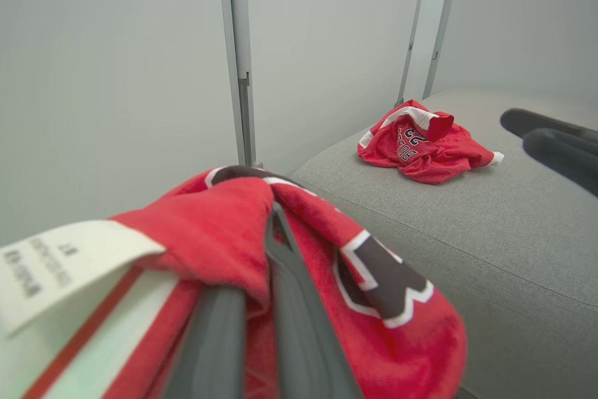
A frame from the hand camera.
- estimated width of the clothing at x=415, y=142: 0.116m
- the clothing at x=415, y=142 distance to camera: 0.460m
